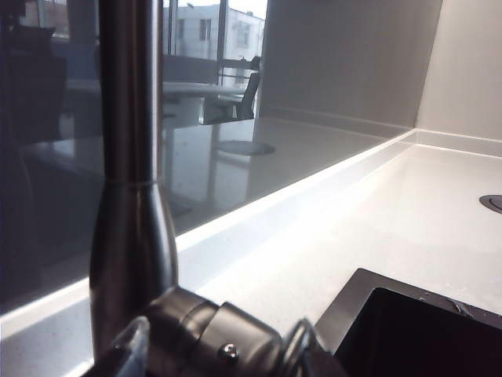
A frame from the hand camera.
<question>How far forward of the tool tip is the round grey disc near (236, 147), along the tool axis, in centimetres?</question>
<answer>That'd be 29.1 cm.</answer>
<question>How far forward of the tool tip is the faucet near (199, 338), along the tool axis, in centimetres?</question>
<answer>That'd be 3.2 cm.</answer>
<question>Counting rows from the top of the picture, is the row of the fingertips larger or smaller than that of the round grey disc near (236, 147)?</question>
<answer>The row number is larger for the fingertips.</answer>
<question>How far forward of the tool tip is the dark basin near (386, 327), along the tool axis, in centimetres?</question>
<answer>That'd be 18.0 cm.</answer>
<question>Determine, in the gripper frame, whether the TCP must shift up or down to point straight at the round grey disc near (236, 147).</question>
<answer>Shift down.</answer>
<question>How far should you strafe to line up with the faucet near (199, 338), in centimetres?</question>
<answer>Looks like 1.4 cm left.</answer>
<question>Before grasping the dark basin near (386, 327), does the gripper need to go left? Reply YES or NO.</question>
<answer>NO</answer>
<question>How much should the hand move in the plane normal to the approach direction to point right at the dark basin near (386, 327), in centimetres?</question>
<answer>It's 13.4 cm right and 21.1 cm down.</answer>
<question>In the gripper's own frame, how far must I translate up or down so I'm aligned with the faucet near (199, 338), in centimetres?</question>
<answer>Move the gripper 4.3 cm down.</answer>
